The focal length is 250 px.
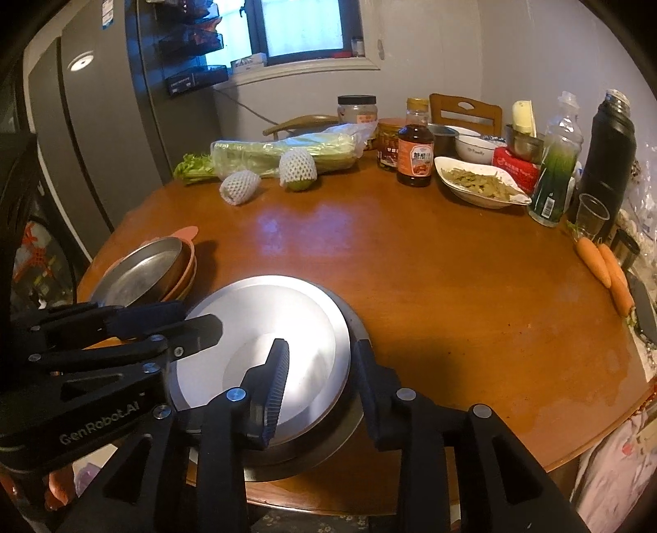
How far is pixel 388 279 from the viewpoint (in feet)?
0.799

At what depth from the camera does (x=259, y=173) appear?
443 millimetres

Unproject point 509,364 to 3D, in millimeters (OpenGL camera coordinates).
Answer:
(156, -71, -162)

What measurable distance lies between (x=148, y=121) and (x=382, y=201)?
92.1 centimetres

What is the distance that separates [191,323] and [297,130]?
142.2 cm

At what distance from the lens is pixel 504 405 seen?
0.460 feet

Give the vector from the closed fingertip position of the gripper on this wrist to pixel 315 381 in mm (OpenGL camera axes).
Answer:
(-7, -25, -17)

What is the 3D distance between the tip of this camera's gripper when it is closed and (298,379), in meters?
0.042

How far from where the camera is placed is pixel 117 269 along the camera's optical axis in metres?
0.248

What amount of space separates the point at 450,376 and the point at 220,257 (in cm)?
27.6

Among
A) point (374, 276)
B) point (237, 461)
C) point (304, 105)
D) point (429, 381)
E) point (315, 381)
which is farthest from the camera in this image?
point (304, 105)

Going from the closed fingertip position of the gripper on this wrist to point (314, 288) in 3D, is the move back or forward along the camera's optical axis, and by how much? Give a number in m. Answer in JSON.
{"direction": "forward", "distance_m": 0.025}

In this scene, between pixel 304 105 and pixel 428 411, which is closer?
pixel 428 411

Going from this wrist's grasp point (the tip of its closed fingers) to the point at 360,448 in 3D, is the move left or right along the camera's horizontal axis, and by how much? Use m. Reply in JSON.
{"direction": "right", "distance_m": 0.023}

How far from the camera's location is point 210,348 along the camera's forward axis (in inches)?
6.28

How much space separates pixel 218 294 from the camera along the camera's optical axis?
163 millimetres

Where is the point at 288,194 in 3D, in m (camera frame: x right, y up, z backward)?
(-0.058, 0.139, -0.393)

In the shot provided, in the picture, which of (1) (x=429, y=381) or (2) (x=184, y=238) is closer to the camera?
(1) (x=429, y=381)

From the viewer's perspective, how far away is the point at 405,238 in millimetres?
288

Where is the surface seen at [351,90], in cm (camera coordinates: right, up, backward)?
(14.7, 102.6, -108.1)

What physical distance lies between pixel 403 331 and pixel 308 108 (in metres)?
1.391

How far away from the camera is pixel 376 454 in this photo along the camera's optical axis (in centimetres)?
13.5

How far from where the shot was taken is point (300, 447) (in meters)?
0.104

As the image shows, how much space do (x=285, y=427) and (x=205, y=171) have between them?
513mm

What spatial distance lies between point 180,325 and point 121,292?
20.9 cm

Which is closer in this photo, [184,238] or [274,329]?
[274,329]

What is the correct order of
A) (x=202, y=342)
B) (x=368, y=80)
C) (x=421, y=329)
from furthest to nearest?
(x=368, y=80) → (x=421, y=329) → (x=202, y=342)
